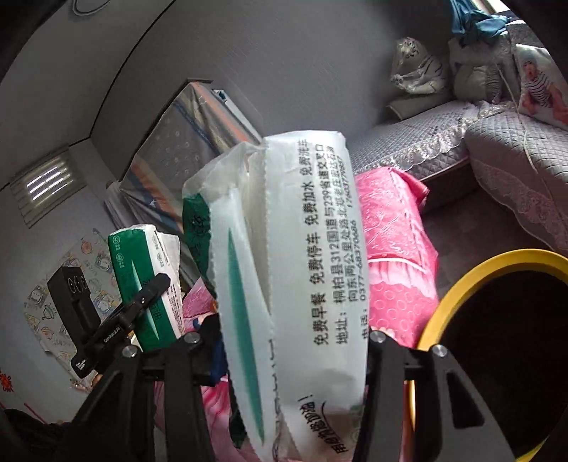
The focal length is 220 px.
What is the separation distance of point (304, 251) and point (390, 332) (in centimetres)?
21.9

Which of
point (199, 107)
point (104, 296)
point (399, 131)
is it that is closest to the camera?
point (399, 131)

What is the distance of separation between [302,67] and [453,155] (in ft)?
4.761

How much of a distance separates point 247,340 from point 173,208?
7.085ft

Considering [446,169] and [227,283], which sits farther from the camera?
[446,169]

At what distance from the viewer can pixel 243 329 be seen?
0.067m

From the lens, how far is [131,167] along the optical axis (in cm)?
173.3

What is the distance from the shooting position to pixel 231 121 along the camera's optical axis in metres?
1.444

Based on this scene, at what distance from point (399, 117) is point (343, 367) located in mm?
1767

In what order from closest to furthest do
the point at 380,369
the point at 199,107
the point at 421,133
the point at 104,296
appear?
the point at 380,369, the point at 421,133, the point at 199,107, the point at 104,296

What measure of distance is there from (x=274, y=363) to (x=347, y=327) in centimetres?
2.7

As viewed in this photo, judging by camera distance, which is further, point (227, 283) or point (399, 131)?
point (399, 131)

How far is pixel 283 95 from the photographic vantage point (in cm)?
163.2

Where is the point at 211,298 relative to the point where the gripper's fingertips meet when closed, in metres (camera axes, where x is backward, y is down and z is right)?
(-0.476, 0.129, -0.216)

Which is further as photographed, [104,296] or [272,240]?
[104,296]

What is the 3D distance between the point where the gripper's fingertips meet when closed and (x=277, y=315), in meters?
0.065

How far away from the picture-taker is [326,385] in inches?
2.49

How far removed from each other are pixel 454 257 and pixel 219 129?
1671mm

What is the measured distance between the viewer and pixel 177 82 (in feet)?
5.336

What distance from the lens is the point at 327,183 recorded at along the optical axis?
71 mm

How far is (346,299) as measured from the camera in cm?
6.7

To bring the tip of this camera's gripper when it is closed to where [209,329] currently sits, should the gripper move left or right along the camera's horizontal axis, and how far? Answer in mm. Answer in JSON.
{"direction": "left", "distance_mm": 33}

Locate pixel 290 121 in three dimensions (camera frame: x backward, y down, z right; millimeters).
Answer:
(-1765, -1092, 63)

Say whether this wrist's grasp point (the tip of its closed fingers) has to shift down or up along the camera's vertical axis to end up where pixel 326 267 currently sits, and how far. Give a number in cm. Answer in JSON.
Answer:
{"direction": "up", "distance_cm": 2.9}

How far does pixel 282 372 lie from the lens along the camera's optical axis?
0.213 feet

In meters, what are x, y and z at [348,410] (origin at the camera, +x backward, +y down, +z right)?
(-0.062, 0.063, 0.024)

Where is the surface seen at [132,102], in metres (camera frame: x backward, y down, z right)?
(-1.772, -1.709, -1.860)
